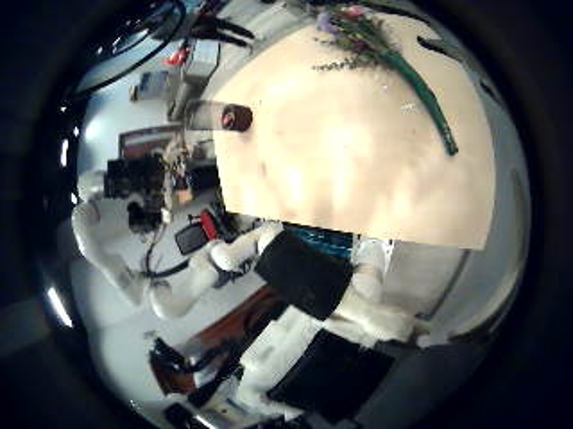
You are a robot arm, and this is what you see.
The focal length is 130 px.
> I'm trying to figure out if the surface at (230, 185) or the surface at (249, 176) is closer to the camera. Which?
The surface at (249, 176)
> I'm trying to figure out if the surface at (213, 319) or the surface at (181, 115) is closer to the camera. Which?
The surface at (213, 319)
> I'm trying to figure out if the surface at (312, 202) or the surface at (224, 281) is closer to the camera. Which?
The surface at (312, 202)
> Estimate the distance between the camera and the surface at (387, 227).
30.8 cm
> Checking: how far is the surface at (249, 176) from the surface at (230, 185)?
20.4 cm
